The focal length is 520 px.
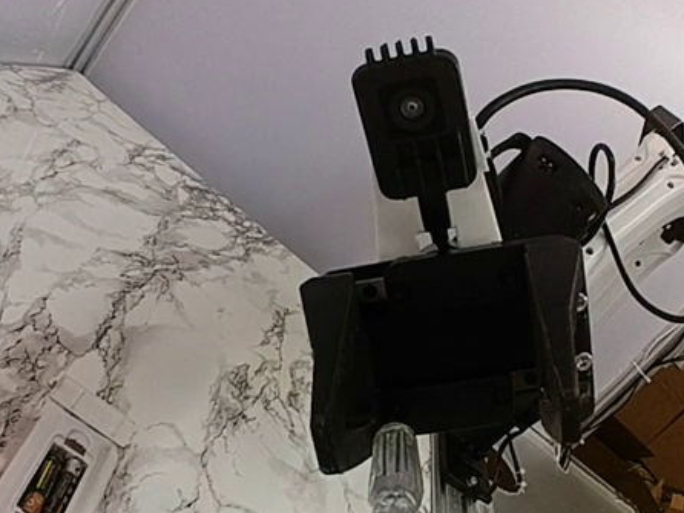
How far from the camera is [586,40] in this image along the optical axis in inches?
24.83

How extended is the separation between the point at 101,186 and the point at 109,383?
0.27 m

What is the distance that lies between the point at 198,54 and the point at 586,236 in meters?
0.65

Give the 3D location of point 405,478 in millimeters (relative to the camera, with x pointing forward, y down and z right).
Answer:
(105, 48, 13)

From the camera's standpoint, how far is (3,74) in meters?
0.53

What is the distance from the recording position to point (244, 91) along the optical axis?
0.72m

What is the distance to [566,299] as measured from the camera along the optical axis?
14.0 cm

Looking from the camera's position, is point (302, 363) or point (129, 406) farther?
point (302, 363)

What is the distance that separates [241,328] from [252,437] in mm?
132

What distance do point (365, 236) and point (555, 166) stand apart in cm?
50.0

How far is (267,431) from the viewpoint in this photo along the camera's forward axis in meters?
0.38

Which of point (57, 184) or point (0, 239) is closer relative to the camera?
point (0, 239)

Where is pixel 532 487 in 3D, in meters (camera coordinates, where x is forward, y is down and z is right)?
(0.602, 0.304, 0.248)

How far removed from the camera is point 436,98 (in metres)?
0.17

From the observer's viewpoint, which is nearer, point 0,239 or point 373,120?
point 373,120

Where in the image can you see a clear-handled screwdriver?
(401, 467)

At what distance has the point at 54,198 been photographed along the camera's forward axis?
42.6 cm

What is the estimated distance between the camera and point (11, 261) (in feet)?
1.08
